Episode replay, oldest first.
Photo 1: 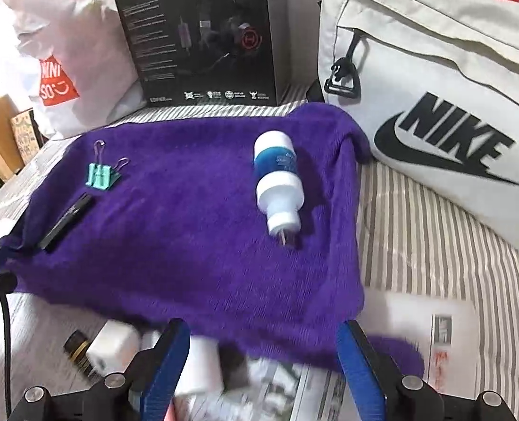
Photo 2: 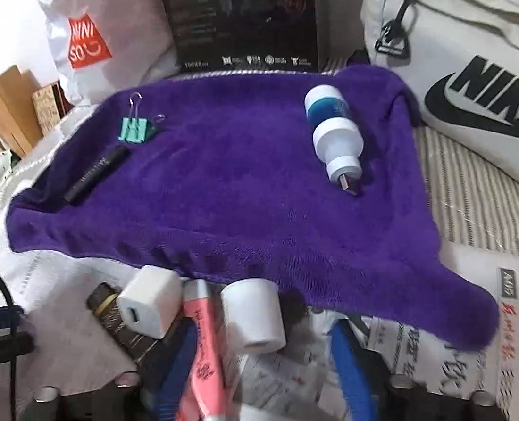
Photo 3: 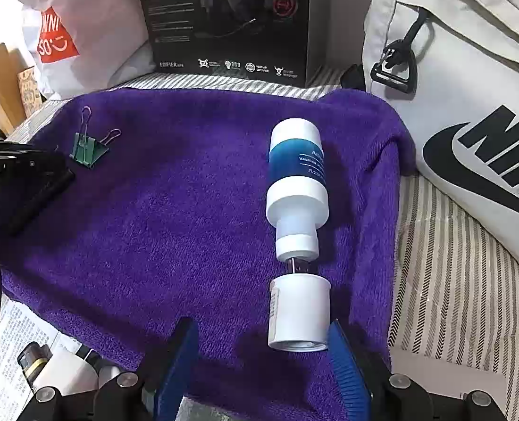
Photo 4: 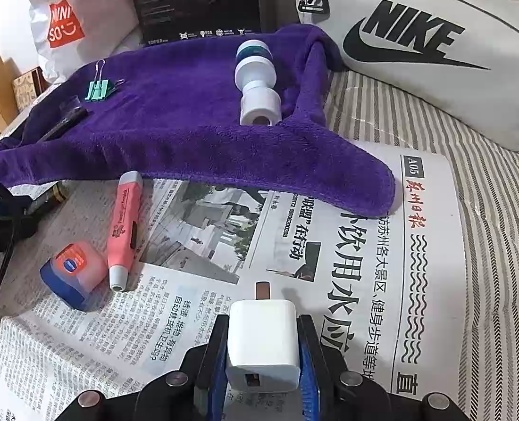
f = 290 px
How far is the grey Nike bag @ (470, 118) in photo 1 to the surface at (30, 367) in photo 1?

Going straight from the grey Nike bag @ (470, 118) in photo 1 to the surface at (30, 367) in photo 1 covers 410 millimetres.

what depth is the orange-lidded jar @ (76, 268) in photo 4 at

Measured from the camera, the orange-lidded jar @ (76, 268) in photo 4 is 131 millimetres away.

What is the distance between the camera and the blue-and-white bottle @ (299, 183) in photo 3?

Seen from the camera, the blue-and-white bottle @ (299, 183) in photo 3 lies at a depth of 155 millimetres.

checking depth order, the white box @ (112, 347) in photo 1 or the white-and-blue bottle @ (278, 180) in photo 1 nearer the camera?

Weighing the white box @ (112, 347) in photo 1 against the white-and-blue bottle @ (278, 180) in photo 1 for camera distance, the nearer is the white box.

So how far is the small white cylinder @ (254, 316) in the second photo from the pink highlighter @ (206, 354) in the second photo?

Between the small white cylinder @ (254, 316) in the second photo and the pink highlighter @ (206, 354) in the second photo, the distance is 34 millimetres.

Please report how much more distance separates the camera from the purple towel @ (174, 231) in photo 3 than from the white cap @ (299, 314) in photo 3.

The extra depth of the purple towel @ (174, 231) in photo 3 over the white cap @ (299, 314) in photo 3 is 64 millimetres.

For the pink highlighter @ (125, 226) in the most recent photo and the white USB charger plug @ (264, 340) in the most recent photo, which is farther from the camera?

In terms of distance to the camera, between the pink highlighter @ (125, 226) in the most recent photo and the white USB charger plug @ (264, 340) in the most recent photo the larger belongs to the pink highlighter.

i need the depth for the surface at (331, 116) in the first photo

The surface at (331, 116) in the first photo lies at roughly 261 millimetres from the camera.

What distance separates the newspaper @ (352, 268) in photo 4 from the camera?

The distance from the camera to the newspaper @ (352, 268) in photo 4 is 134 millimetres.

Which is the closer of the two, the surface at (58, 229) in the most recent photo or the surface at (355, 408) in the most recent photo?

Of the surface at (58, 229) in the most recent photo and the surface at (355, 408) in the most recent photo, nearest the camera position is the surface at (355, 408) in the most recent photo.

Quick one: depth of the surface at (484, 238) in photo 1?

The image puts the surface at (484, 238) in photo 1 at a depth of 203 millimetres.

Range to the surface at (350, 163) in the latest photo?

The surface at (350, 163) in the latest photo sits 143 millimetres from the camera.

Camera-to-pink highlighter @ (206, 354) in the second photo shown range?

The image puts the pink highlighter @ (206, 354) in the second photo shown at a depth of 130 millimetres.

